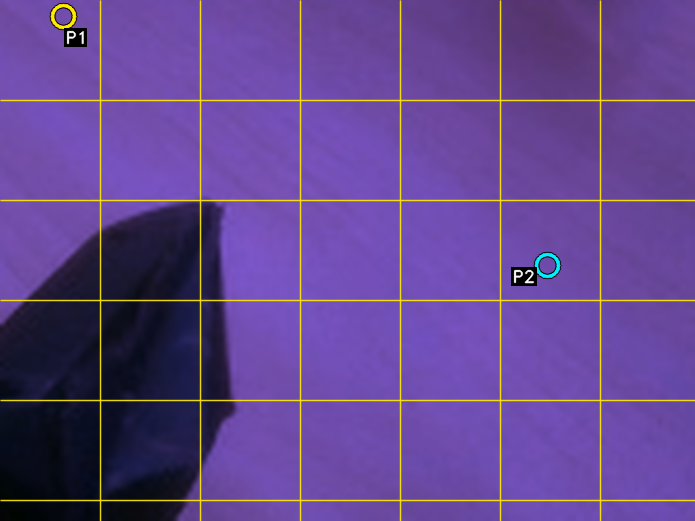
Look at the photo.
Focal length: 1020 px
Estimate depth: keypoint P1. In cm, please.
17.7 centimeters
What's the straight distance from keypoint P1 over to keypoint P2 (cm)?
9.4 centimeters
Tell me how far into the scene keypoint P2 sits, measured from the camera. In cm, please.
13.8 centimeters
